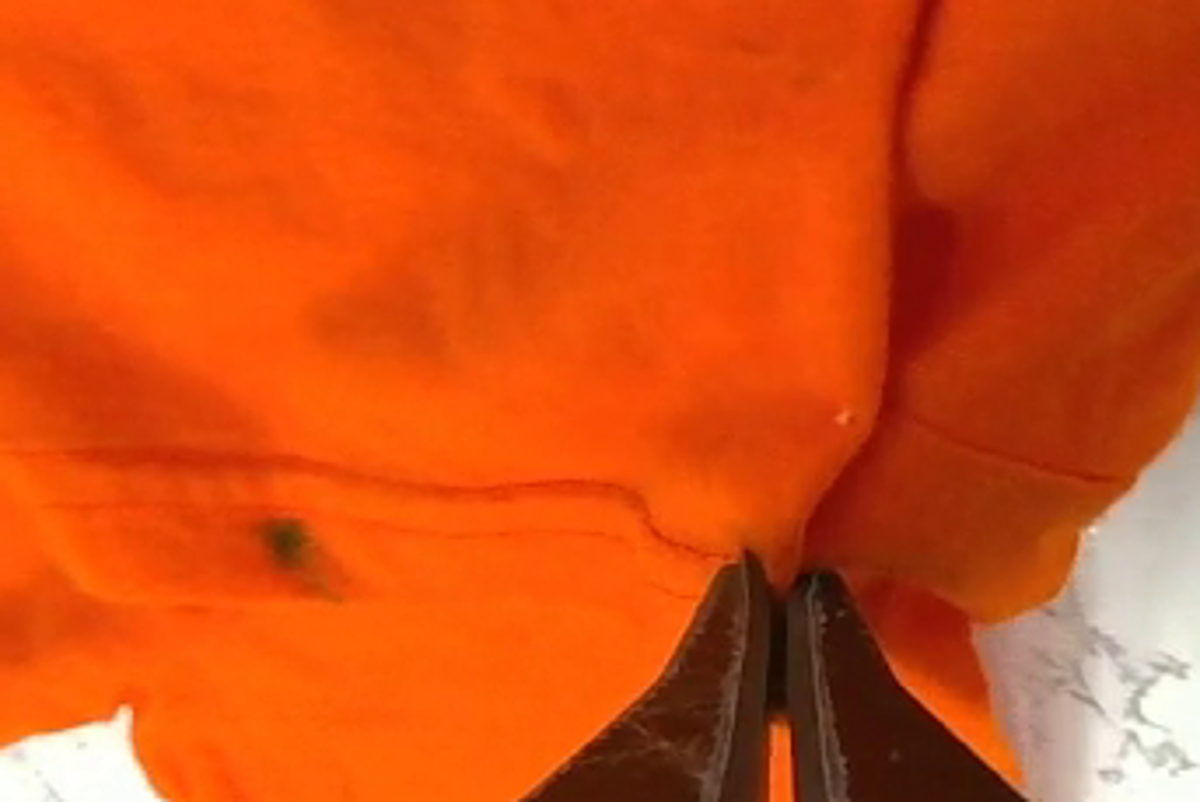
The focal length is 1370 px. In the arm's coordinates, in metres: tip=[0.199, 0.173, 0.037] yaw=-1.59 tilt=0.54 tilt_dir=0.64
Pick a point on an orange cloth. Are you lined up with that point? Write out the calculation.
Orange cloth: pixel (561, 82)
Spot straight below the gripper: (812, 554)
Offset right in the image: about -0.034 m
Offset up in the image: about 0.049 m
Image right, in the arm's axes = (cos(yaw), sin(yaw)) = (cos(-1.59), sin(-1.59)) = (-0.019, -1.000)
Image up, in the arm's axes = (-sin(yaw), cos(yaw)) = (1.000, -0.019)
Move = offset right * image right + offset up * image up = -0.034 * (-0.019, -1.000) + 0.049 * (1.000, -0.019) = (0.050, 0.033) m
New position = tip + move = (0.199, 0.173) + (0.050, 0.033) = (0.249, 0.206) m
Length of the move = sqrt(0.050^2 + 0.033^2) = 0.060 m
Lined up (within 0.02 m)? 0.060 >= 0.02, so no
